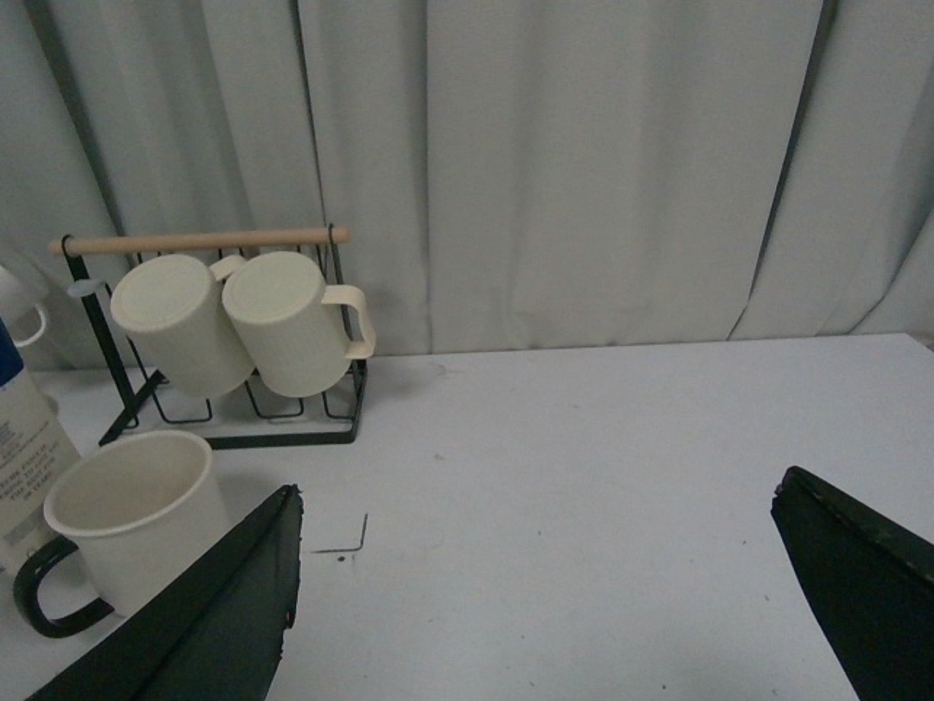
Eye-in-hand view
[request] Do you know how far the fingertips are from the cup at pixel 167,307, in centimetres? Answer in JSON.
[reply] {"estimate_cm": 39.6}
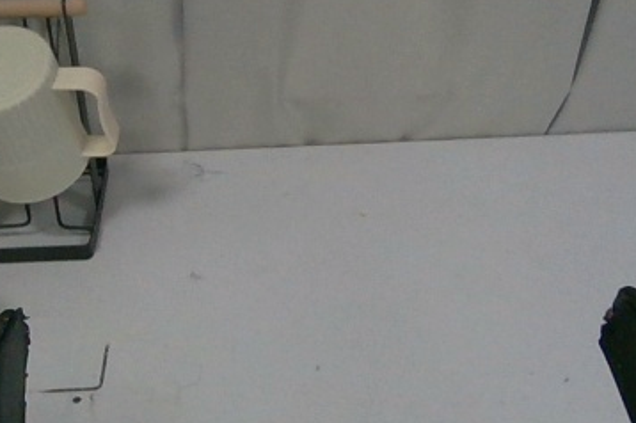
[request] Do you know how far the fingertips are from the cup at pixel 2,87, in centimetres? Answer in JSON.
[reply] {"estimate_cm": 36.1}
